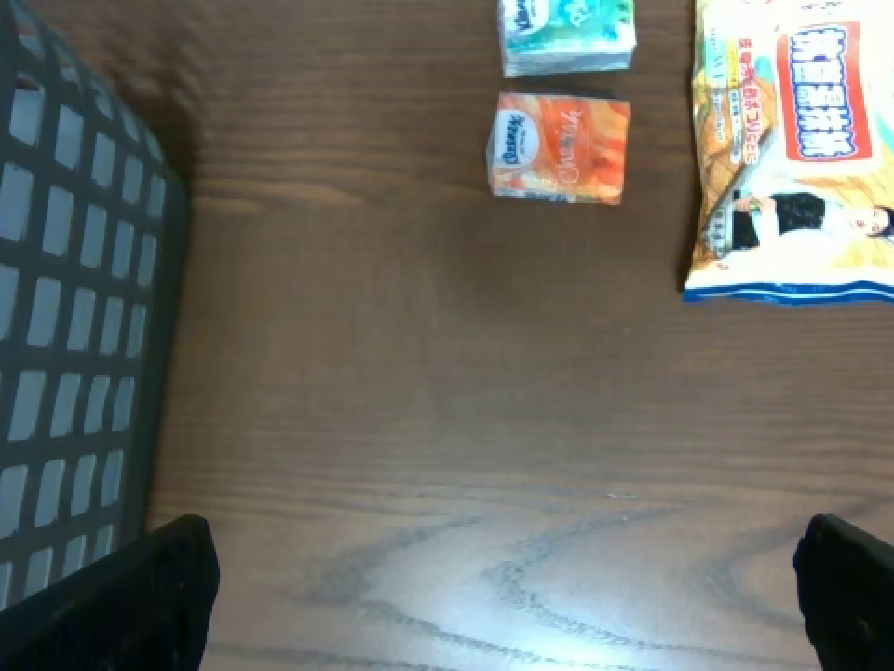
> Determine the physical width of the small orange packet at pixel [559, 133]. Round it.
7 cm
> What's the distance between the small teal-green packet at pixel [563, 36] and the small orange packet at pixel [559, 133]? Round it.
6 cm
> What is the distance between the camera and the small teal-green packet at pixel [563, 36]? Round it.
33 cm
